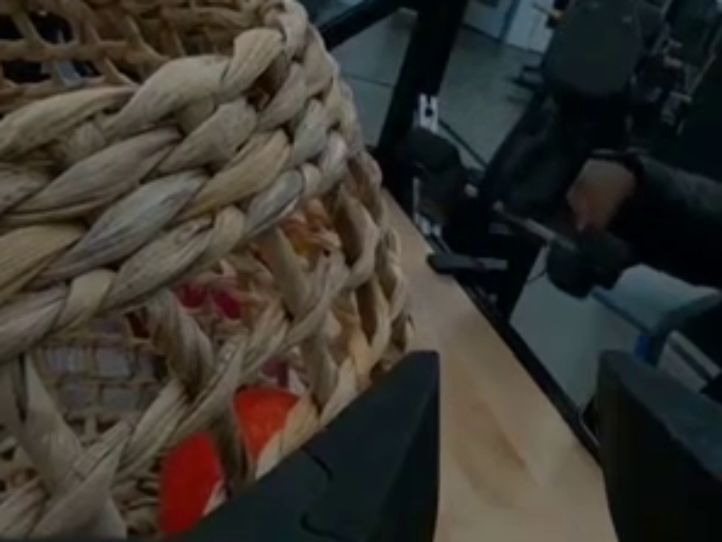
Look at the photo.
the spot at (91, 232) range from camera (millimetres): 125
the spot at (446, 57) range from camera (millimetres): 780
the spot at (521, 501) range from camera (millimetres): 439
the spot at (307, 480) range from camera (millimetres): 69
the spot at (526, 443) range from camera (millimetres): 492
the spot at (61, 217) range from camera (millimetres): 124
